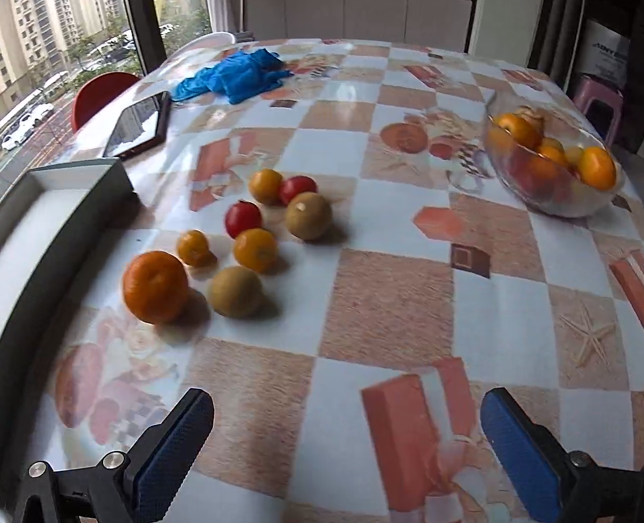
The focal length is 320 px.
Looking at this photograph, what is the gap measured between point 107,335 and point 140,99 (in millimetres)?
407

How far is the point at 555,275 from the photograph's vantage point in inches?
6.34

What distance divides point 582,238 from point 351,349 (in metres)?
0.194

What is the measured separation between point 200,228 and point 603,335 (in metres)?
0.265

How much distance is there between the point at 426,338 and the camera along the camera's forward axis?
0.143 meters

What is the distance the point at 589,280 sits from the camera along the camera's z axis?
0.514 ft

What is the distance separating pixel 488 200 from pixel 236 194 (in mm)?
177

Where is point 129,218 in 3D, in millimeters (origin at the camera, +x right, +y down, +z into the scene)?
(-149, -38, 214)

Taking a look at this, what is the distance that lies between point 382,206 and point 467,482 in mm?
163

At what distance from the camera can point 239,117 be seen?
291 mm

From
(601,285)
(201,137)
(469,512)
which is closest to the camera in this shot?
(469,512)

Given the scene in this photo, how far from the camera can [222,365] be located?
5.58 inches

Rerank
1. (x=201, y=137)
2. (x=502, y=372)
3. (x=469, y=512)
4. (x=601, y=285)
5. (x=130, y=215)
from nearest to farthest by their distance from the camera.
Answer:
(x=469, y=512)
(x=502, y=372)
(x=601, y=285)
(x=130, y=215)
(x=201, y=137)

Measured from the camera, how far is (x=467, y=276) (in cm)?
16.4

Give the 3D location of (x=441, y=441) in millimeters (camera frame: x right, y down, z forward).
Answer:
(51, 76, 113)

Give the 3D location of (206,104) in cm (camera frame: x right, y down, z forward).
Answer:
(-13.7, -18.9, 32.9)

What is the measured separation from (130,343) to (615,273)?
32.3 centimetres

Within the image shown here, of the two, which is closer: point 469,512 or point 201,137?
point 469,512

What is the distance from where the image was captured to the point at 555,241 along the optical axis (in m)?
0.179

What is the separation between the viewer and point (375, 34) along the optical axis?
122.5cm

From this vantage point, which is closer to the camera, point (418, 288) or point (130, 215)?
point (418, 288)

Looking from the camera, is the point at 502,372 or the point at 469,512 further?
the point at 502,372

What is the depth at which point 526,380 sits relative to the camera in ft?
0.409
